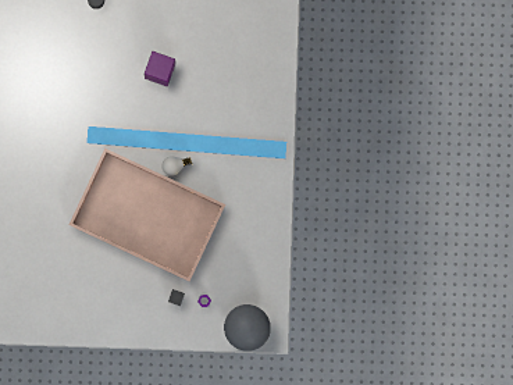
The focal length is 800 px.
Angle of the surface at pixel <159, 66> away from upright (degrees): 90
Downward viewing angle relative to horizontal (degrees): 83
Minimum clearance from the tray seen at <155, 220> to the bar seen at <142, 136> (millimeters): 7
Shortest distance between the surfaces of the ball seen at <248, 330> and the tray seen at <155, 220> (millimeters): 66
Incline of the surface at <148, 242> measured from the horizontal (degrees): 0
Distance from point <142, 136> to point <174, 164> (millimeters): 63
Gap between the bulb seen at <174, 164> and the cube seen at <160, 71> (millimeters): 95
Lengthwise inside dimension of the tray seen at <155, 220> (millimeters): 169
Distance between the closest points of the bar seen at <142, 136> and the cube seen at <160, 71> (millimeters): 61
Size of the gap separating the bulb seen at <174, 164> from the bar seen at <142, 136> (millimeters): 11
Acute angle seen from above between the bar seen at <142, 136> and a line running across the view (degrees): 4
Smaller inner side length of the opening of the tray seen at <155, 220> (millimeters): 105
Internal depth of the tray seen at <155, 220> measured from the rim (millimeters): 17
